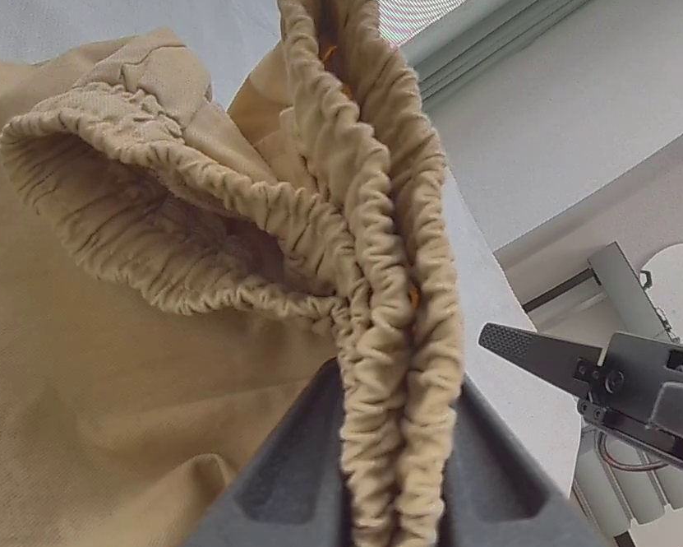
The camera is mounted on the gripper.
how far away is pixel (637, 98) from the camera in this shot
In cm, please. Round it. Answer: 148 centimeters
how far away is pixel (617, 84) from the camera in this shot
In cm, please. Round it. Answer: 151 centimeters
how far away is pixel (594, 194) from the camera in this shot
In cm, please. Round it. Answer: 165 centimeters
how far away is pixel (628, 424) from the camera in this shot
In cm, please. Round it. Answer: 17 centimeters
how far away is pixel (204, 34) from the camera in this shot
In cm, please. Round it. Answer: 36 centimeters
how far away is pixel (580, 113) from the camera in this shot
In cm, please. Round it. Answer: 160 centimeters
